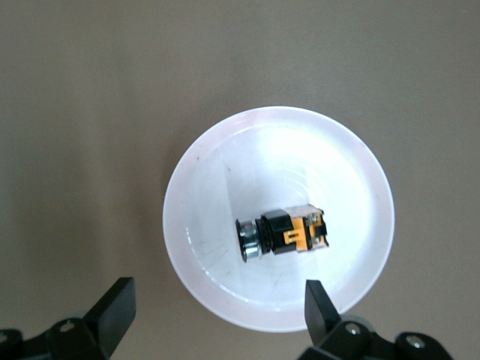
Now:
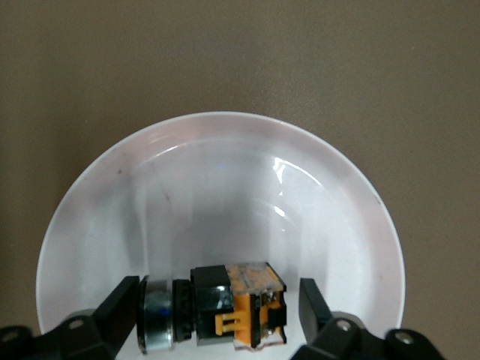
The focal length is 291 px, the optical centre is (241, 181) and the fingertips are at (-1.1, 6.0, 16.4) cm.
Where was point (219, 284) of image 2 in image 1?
[282, 216]
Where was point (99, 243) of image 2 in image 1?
[192, 205]
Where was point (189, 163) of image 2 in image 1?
[239, 146]
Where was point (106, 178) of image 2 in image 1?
[191, 163]
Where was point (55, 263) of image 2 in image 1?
[170, 219]
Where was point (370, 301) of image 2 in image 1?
[373, 213]
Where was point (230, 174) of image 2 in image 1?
[267, 148]
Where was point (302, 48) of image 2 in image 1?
[298, 57]
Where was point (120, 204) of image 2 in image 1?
[200, 179]
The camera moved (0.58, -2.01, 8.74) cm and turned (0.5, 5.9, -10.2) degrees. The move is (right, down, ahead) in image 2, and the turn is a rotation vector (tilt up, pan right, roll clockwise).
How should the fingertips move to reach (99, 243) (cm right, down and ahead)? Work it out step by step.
Match in image 1: (192, 205)
Lens distortion: small
Without the rotation = (192, 205) rotated by (-0.5, -5.9, 10.2) degrees = (157, 196)
Shift in x = 157 - 99 = 58 px
Pixels from centre = 157 - 241 = -84 px
Depth = (focal length * move right - pixels from centre * move ahead) / shift = (291 * 0.58 - (-84) * 8.74) / 58 = (168.78 - (-734.16)) / 58 = 902.94 / 58 = 15.6 cm
Right of the camera = (x - centre x) * depth / focal length = (99 - 241) * 15.6 / 291 = -7.6 cm
Down from the camera = (y - centre y) * depth / focal length = (243 - 181) * 15.6 / 291 = 3.3 cm
From the fingertips = (right, down, depth) - fingertips = (-7.6, 3.3, 15.6) - (-1.1, 6.0, 16.4) = (-6.5, -2.7, -0.8) cm
Between the fingers? no
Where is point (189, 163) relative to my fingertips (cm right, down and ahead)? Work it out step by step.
Match in image 1: (239, 146)
Lens distortion: small
Without the rotation = (239, 146) rotated by (-0.5, -5.9, 10.2) degrees = (215, 146)
Shift in x = 215 - 189 = 26 px
Pixels from centre = 215 - 241 = -26 px
Depth = (focal length * move right - pixels from centre * move ahead) / shift = (291 * 0.58 - (-26) * 8.74) / 26 = (168.78 - (-227.24)) / 26 = 396.02 / 26 = 15.2 cm
Right of the camera = (x - centre x) * depth / focal length = (189 - 241) * 15.2 / 291 = -2.7 cm
Down from the camera = (y - centre y) * depth / focal length = (163 - 181) * 15.2 / 291 = -0.9 cm
From the fingertips = (right, down, depth) - fingertips = (-2.7, -0.9, 15.2) - (-1.1, 6.0, 16.4) = (-1.6, -6.9, -1.2) cm
Between the fingers? no
